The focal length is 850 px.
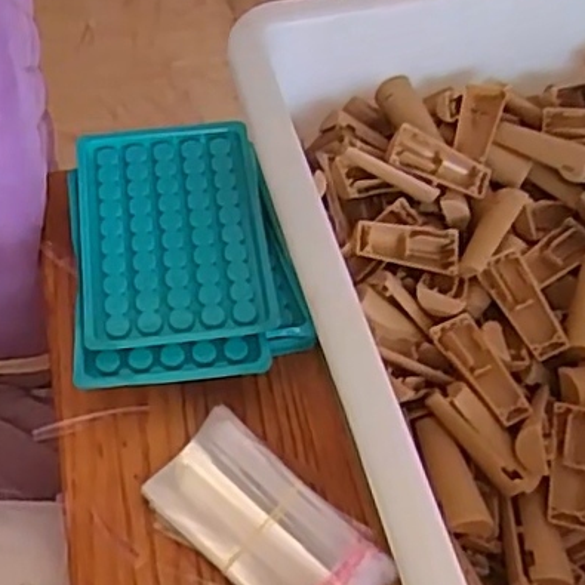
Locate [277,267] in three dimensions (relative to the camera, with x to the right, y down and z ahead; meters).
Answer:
(-0.009, -0.014, 0.446)

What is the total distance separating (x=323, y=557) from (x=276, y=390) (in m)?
0.086

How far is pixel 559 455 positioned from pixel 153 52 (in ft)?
3.314

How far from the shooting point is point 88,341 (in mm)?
396

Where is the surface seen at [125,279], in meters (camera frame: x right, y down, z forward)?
(-0.085, -0.007, 0.419)

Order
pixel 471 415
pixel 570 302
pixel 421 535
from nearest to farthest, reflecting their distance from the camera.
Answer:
1. pixel 421 535
2. pixel 471 415
3. pixel 570 302

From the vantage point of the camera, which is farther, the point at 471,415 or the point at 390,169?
the point at 390,169

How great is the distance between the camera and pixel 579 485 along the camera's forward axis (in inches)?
14.61

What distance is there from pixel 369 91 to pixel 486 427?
7.09 inches

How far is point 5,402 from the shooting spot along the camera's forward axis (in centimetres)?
52.4

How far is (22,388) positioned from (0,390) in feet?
0.046

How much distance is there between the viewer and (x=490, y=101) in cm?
44.4

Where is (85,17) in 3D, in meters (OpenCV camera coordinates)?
(-0.314, -0.418, 1.231)

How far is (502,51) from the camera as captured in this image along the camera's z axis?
0.444m

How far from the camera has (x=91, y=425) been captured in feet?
1.359

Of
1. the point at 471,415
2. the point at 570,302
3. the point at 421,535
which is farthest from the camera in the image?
the point at 570,302

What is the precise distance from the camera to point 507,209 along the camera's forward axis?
40.2 cm

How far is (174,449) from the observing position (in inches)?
16.27

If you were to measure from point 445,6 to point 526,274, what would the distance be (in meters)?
0.133

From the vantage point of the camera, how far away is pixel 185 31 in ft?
4.026

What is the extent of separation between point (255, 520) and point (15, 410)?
8.29 inches

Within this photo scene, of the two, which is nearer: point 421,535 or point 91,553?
point 421,535
